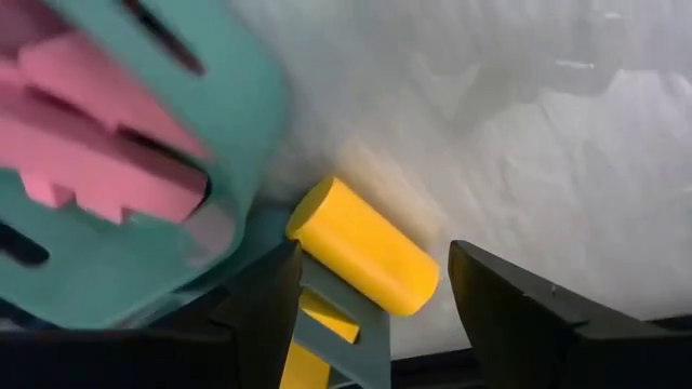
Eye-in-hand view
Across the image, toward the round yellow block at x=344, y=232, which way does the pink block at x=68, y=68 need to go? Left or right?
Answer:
right
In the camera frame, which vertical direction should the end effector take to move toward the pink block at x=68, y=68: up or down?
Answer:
up
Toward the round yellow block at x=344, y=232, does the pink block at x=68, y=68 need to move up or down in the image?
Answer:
down
